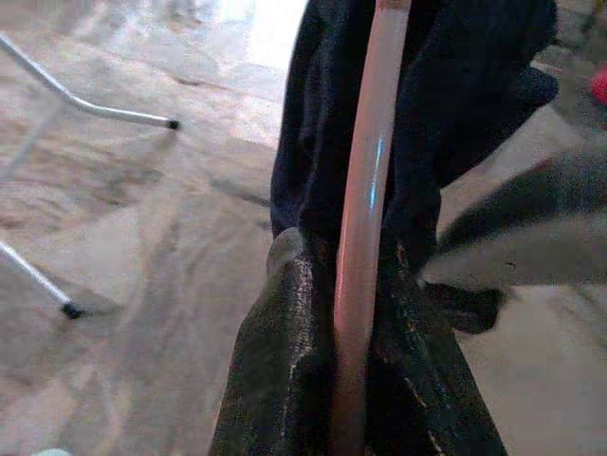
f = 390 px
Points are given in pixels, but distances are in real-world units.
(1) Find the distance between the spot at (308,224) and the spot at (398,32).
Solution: They're about 46 millimetres apart.
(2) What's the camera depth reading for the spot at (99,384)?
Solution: The camera is 680 millimetres from the spot at (99,384).
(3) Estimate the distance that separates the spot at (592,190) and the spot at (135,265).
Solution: Close to 778 millimetres.
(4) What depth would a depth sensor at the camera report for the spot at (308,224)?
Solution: Approximately 96 millimetres.
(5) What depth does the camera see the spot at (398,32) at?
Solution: Somewhere near 70 millimetres.
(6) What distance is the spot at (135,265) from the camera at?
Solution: Depth: 794 millimetres.
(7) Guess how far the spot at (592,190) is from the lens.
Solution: I'd estimate 227 millimetres.
